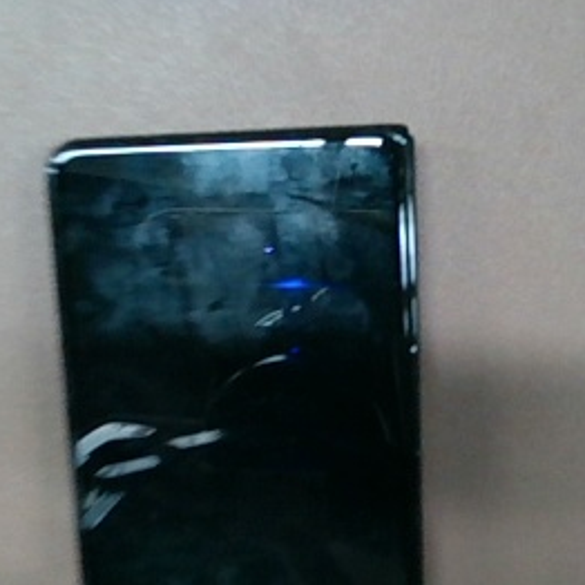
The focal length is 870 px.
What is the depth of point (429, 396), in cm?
18.4
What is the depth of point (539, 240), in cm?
17.9
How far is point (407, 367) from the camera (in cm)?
16.9
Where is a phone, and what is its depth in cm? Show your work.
Location: (240, 487)
Edge pixels: (76, 509), (421, 492)
Size in pixels = √((421 - 76)² + (509 - 492)²) = 345 px
Real size ≈ 7.0 cm
Distance = focal length × real size / size in pixels = 870 × 7.0 / 345 = 17.7 cm
